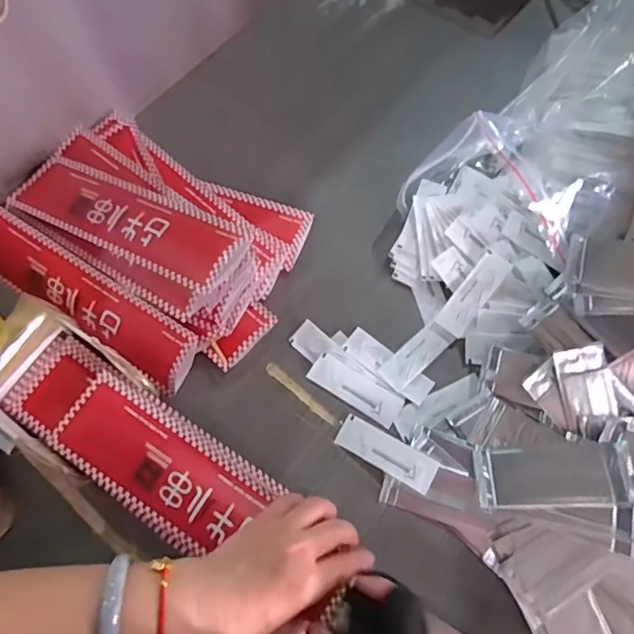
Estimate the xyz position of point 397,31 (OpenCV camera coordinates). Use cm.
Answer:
(10.7, -37.7, 67.2)

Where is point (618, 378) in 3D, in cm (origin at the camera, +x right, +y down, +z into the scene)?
(27.0, 5.5, 46.0)

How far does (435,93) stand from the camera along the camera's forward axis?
64.0cm

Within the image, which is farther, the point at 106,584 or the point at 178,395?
the point at 178,395

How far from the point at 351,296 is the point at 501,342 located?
0.155 meters

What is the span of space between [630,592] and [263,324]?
39.2 centimetres

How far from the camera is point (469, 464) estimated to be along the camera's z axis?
0.460 meters

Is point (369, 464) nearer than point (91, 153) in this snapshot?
Yes

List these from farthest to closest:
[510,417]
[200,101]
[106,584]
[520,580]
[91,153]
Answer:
[200,101]
[91,153]
[510,417]
[520,580]
[106,584]

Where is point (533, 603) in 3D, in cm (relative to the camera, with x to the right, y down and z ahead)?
(17.3, 22.9, 41.8)

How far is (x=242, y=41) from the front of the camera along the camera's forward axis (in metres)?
0.659

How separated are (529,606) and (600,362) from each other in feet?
0.696

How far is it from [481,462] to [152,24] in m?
0.560

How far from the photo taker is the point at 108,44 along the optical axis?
544mm

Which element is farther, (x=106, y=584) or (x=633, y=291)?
(x=633, y=291)

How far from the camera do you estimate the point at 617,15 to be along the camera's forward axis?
485 mm

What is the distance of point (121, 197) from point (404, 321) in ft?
1.005

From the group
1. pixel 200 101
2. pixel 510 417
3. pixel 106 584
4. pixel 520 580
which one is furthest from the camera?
pixel 200 101

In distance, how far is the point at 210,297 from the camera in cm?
46.1

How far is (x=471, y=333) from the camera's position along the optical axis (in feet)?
1.659

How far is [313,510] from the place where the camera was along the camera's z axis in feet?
1.344

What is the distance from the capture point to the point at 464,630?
44.2 cm

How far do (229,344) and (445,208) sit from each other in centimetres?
26.0
